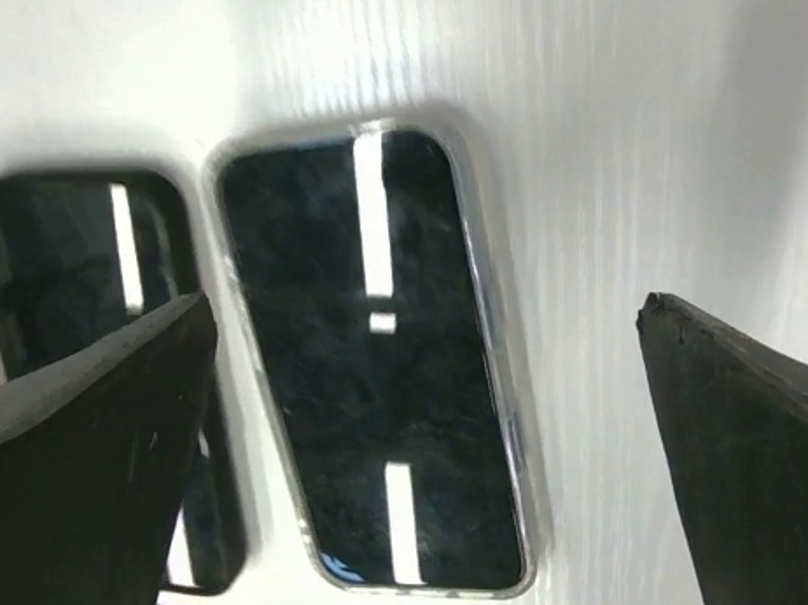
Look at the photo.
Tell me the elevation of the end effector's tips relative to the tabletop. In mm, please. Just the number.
58
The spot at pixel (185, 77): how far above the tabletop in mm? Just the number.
0
